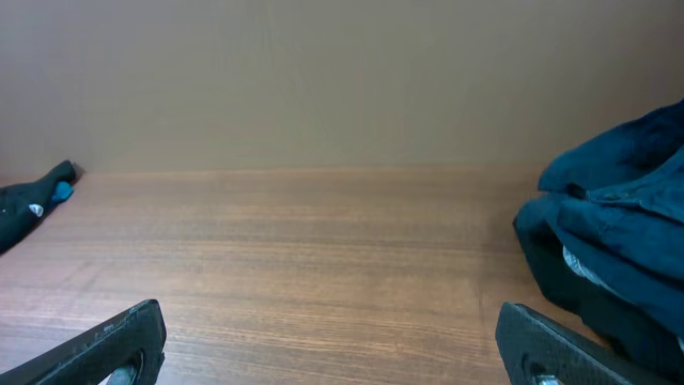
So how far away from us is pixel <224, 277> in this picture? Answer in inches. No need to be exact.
Roughly 16 in.
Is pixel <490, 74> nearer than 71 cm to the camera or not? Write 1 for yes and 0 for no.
1
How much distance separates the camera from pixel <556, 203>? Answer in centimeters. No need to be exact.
Roughly 32 cm.
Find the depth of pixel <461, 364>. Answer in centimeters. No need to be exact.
Roughly 27 cm.
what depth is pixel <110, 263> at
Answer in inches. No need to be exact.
Roughly 17 in.
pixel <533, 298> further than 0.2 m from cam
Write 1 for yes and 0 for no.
1
